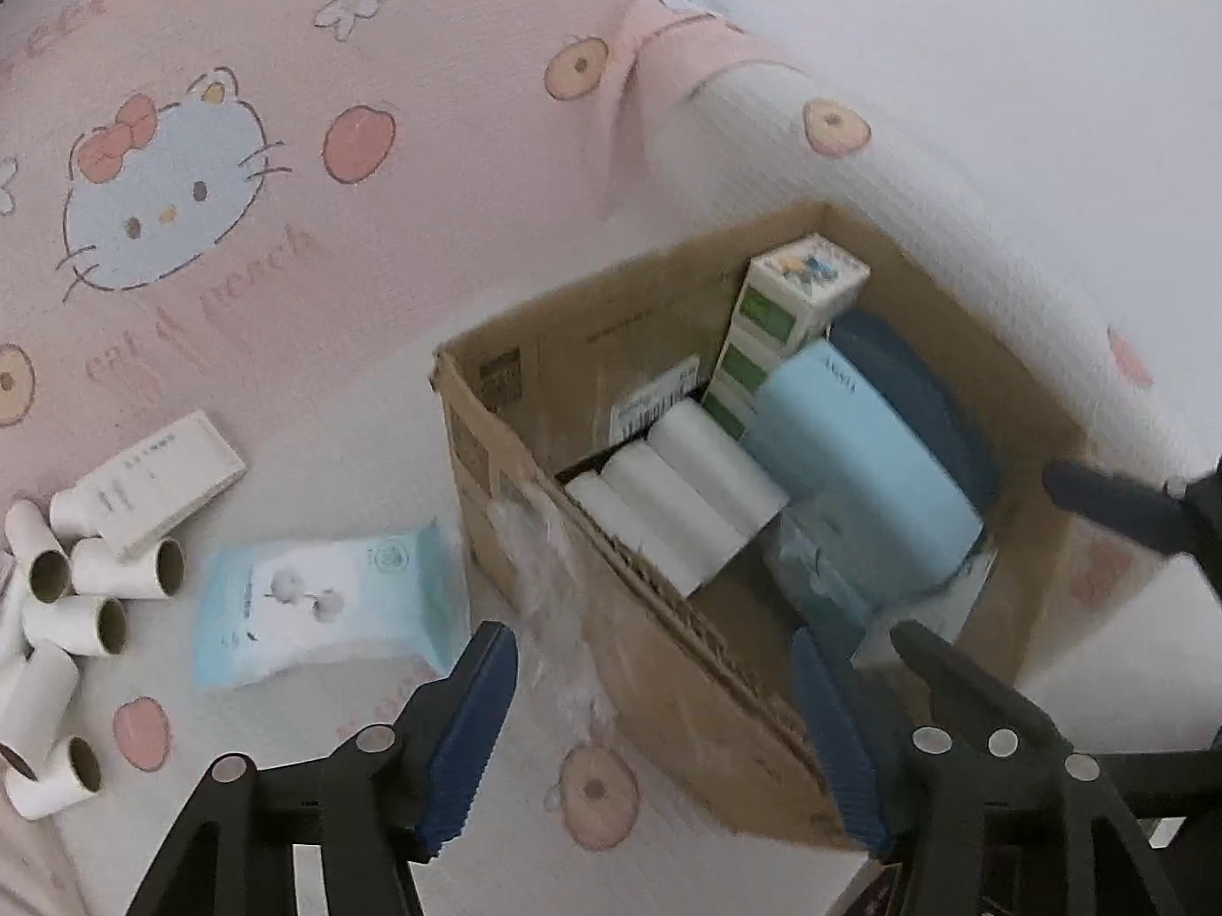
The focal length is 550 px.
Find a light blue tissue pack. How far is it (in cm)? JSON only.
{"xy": [887, 516], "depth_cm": 28.7}
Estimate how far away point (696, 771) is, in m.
0.25
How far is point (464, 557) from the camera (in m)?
0.33
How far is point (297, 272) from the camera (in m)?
0.32
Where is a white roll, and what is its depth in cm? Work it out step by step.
Position in the image: (690, 441)
Opposite edges: (663, 415), (770, 520)
Size in pixels = √((770 - 663)² + (520 - 415)²) = 150 px
Physical size ≈ 9.3 cm
Distance = focal length · physical size / size in pixels = 550 · 9.3 / 150 = 34.1 cm
